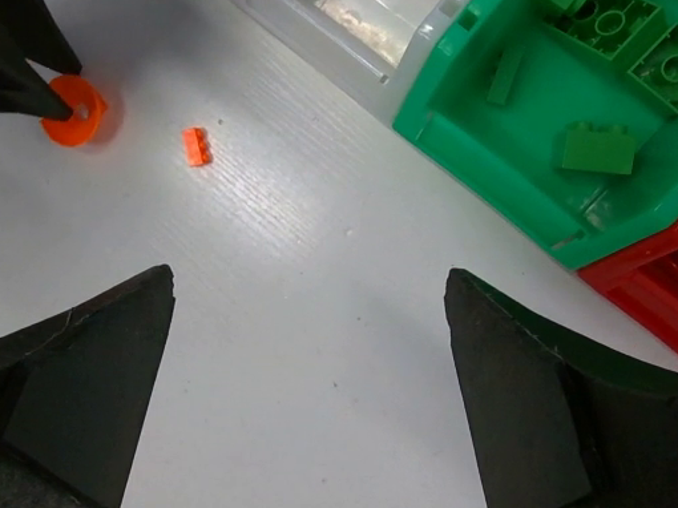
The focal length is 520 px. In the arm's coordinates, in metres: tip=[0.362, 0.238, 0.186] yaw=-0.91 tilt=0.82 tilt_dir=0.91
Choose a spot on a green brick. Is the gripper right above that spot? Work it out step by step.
Green brick: pixel (590, 150)
Going straight down, the gripper lands at: (392, 221)
Error right in the image: about 0.102 m
Error up in the image: about 0.040 m
Image right, in the arm's axes = (cos(yaw), sin(yaw)) = (cos(-0.91), sin(-0.91)) = (0.614, -0.790)
Image up, in the arm's axes = (-sin(yaw), cos(yaw)) = (0.790, 0.614)
Move = error right * image right + error up * image up = 0.102 * (0.614, -0.790) + 0.040 * (0.790, 0.614) = (0.094, -0.056) m
New position = tip + move = (0.362, 0.238) + (0.094, -0.056) = (0.456, 0.182) m
Distance to move = sqrt(0.094^2 + (-0.056)^2) = 0.109 m
Lined up (within 0.02 m)? 0.109 >= 0.02, so no
